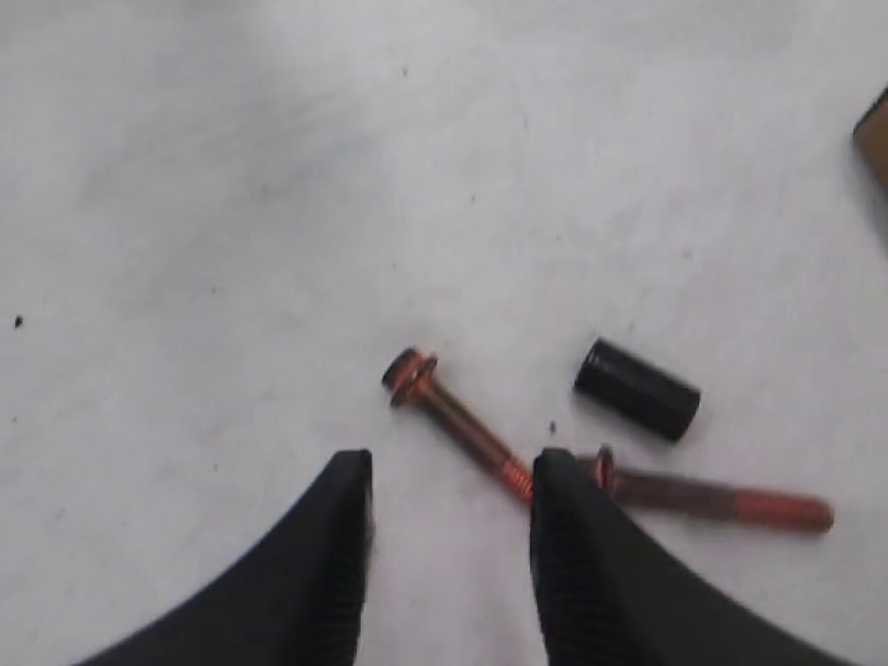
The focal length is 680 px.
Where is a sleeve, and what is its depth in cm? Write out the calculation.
Position in the image: (637, 390)
Edge pixels: (583, 360), (691, 420)
Apparent span = sqrt((691 - 583)^2 + (420 - 360)^2) = 124 px
Actual span: about 3.5 cm
Depth = focal length * actual span / apparent span = 680 * 3.5 / 124 = 19.2 cm
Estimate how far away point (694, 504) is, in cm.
19.8
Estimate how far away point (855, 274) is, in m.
0.22
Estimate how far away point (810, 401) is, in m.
0.21
